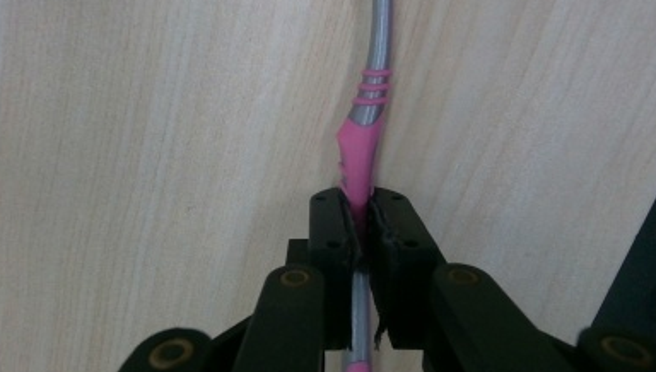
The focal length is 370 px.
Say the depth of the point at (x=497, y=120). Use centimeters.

10.4

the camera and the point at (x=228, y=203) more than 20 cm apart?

no

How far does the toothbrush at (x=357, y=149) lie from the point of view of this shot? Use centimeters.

8.9

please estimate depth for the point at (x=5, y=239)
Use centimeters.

11.6

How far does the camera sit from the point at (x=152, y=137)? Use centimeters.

10.8

